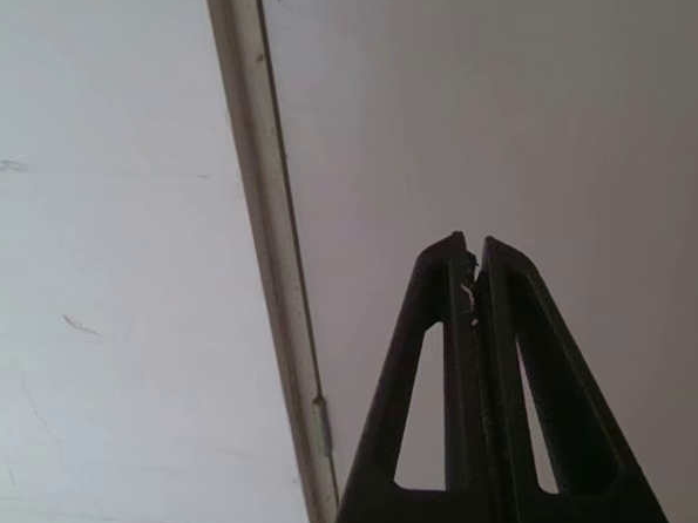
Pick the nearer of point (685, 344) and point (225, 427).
Point (685, 344).

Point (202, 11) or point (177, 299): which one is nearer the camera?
Point (202, 11).

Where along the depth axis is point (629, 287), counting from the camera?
74.2 cm.

